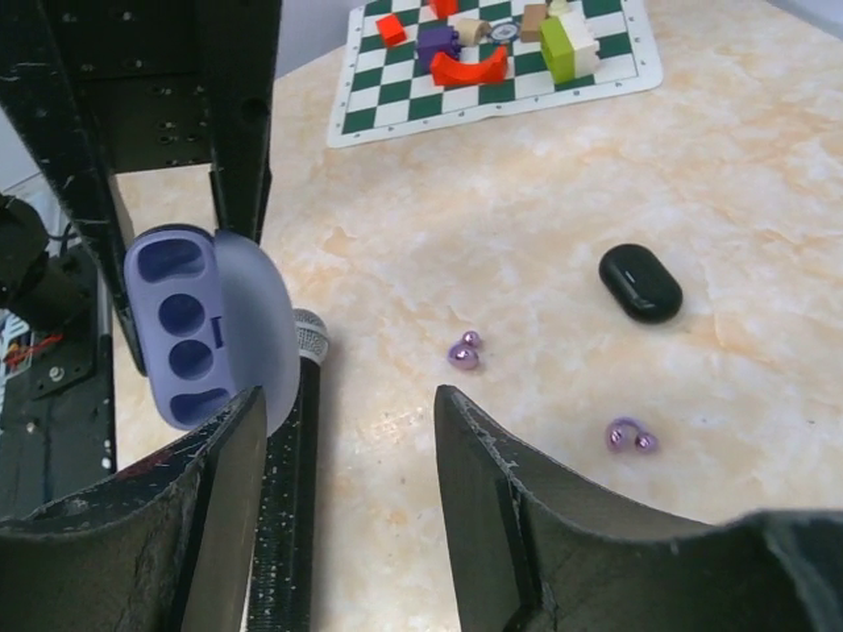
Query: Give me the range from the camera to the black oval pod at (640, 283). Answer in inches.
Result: 15.3 inches.
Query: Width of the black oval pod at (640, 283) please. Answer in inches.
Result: 1.5 inches.
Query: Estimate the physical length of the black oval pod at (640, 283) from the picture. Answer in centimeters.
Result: 6.6 centimeters.
